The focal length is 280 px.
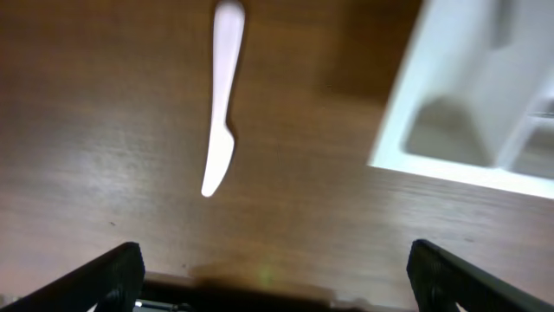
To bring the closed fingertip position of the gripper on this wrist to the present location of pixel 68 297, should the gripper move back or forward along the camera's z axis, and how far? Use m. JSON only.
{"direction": "back", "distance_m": 0.032}

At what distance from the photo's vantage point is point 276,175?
27.1 centimetres

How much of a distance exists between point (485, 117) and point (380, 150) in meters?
0.091

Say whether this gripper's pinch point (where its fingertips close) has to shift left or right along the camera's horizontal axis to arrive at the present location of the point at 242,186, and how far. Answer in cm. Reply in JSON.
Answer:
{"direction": "left", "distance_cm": 3.4}

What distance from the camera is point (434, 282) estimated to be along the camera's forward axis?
8.1 cm

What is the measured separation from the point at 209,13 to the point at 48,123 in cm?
18.7

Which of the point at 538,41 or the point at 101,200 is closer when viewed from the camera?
the point at 538,41

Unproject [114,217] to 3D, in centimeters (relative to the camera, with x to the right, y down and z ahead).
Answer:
(-17.8, 6.6, 30.4)

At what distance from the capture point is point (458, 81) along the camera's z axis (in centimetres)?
22.3

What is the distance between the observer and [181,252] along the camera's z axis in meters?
0.320

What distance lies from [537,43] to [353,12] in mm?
120

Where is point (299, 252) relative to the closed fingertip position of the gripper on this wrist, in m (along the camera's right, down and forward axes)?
(0.025, 0.072, 0.215)

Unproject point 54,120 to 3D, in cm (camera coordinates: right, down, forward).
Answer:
(-20.9, -3.3, 26.0)

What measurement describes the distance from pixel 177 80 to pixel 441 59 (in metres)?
0.214

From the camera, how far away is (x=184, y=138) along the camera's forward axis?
0.851 ft

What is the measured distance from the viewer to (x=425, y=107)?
232 mm

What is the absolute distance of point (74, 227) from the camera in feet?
1.030

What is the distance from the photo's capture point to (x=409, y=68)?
0.576 ft

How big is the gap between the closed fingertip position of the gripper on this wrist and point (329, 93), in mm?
170

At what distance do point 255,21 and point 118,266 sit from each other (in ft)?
0.632

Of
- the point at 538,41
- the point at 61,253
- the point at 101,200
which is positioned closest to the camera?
the point at 538,41

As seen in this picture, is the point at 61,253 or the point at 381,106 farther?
the point at 61,253

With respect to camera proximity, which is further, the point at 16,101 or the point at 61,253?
the point at 61,253

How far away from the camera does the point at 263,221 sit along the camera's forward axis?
0.968 ft

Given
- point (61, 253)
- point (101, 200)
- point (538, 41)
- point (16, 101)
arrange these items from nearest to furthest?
point (538, 41), point (16, 101), point (101, 200), point (61, 253)

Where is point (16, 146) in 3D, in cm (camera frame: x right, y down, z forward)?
(-25.7, -1.0, 27.3)

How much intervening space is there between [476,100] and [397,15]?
9.2cm
